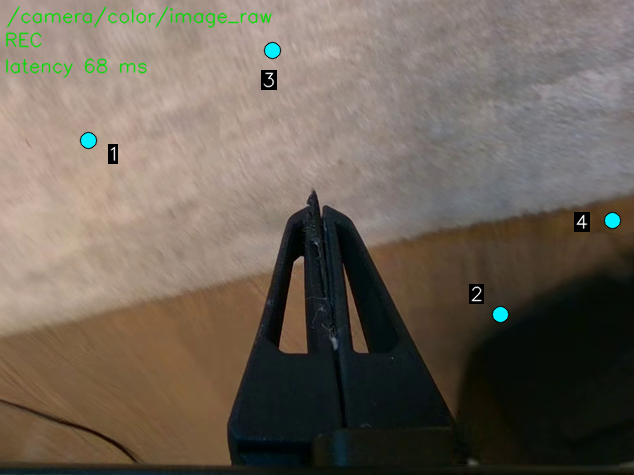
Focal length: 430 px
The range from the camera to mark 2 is 548 mm.
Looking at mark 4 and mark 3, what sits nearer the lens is mark 3.
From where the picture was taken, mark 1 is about 408 mm away.
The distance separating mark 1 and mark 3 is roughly 204 mm.
